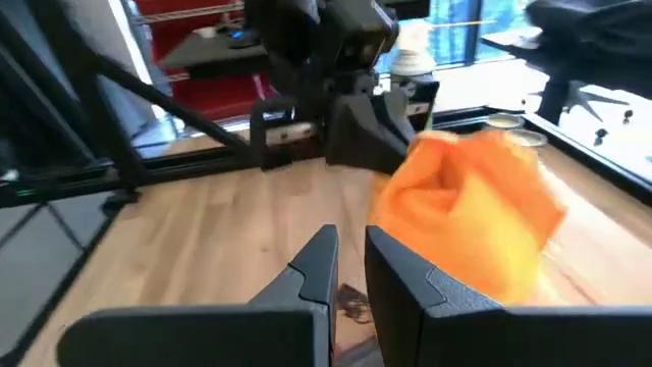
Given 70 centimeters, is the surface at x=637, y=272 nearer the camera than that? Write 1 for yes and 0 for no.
1
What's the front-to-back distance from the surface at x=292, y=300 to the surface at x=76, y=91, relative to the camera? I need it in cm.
42.4 centimeters.
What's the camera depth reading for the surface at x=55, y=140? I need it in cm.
221.7 centimeters.
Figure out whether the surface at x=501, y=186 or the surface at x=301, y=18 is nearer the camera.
The surface at x=501, y=186.
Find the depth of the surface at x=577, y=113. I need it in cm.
236.1 centimeters.
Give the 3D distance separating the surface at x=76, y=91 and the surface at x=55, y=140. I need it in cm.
227.9 centimeters.
